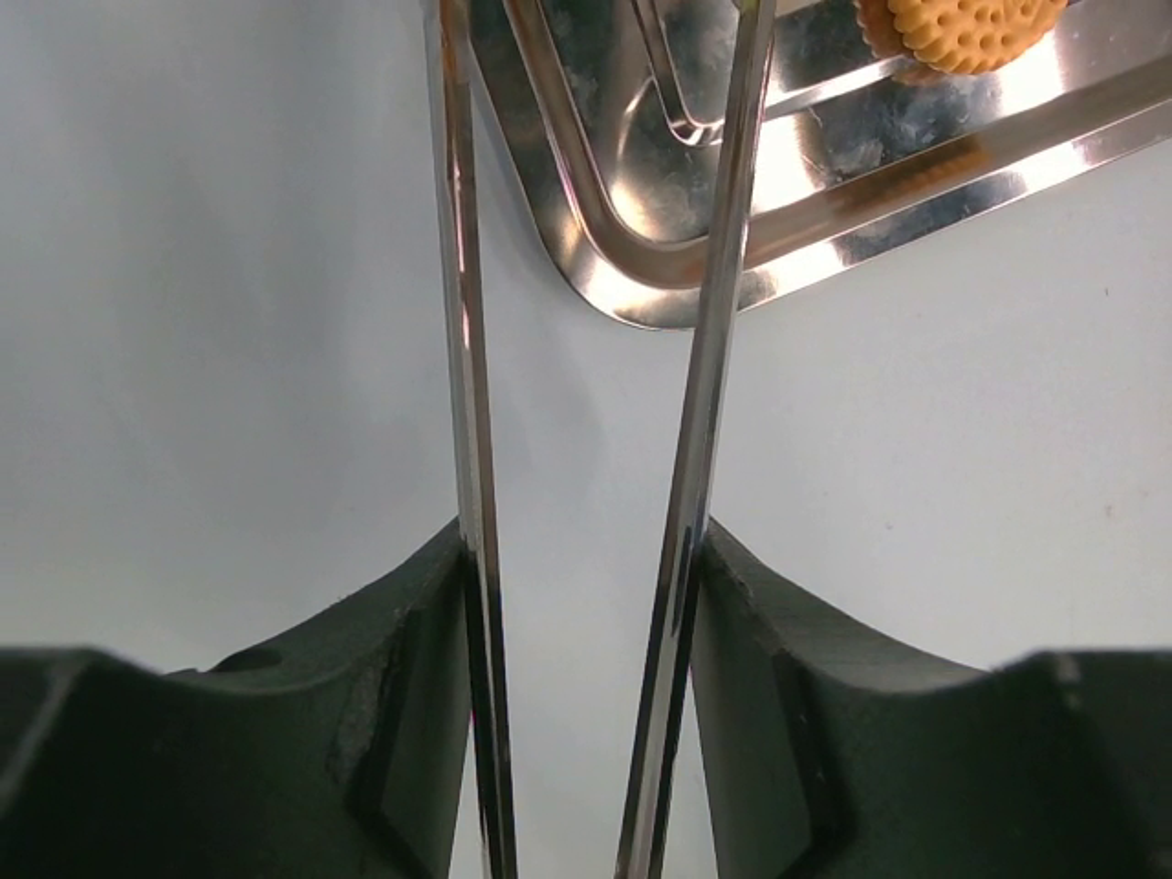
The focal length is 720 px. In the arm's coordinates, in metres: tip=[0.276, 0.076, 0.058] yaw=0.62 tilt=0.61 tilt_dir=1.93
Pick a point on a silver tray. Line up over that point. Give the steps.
Silver tray: pixel (872, 163)
Spot straight below the gripper: (552, 458)
Gap right in the image ≈ 0.087 m
Gap up in the image ≈ 0.077 m
Image right, in the arm's axes = (cos(yaw), sin(yaw)) = (cos(0.62), sin(0.62)) = (0.814, 0.581)
Image up, in the arm's axes = (-sin(yaw), cos(yaw)) = (-0.581, 0.814)
Move = gap right × image right + gap up × image up = 0.087 × (0.814, 0.581) + 0.077 × (-0.581, 0.814) = (0.026, 0.113) m
Goal = tip + move = (0.276, 0.076) + (0.026, 0.113) = (0.302, 0.189) m
Distance to move = √(0.026² + 0.113²) = 0.116 m
Lined up before moving (within 0.02 m)? 0.116 ≥ 0.02, so no
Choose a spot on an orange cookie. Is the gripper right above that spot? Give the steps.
Orange cookie: pixel (954, 35)
Spot straight below the gripper: (552, 458)
Gap right in the image ≈ 0.097 m
Gap up in the image ≈ 0.104 m
Image right, in the arm's axes = (cos(yaw), sin(yaw)) = (cos(0.62), sin(0.62)) = (0.814, 0.581)
Image up, in the arm's axes = (-sin(yaw), cos(yaw)) = (-0.581, 0.814)
Move = gap right × image right + gap up × image up = 0.097 × (0.814, 0.581) + 0.104 × (-0.581, 0.814) = (0.019, 0.141) m
Goal = tip + move = (0.276, 0.076) + (0.019, 0.141) = (0.295, 0.217) m
Distance to move = √(0.019² + 0.141²) = 0.142 m
Lined up (within 0.02 m)? 0.142 ≥ 0.02, so no
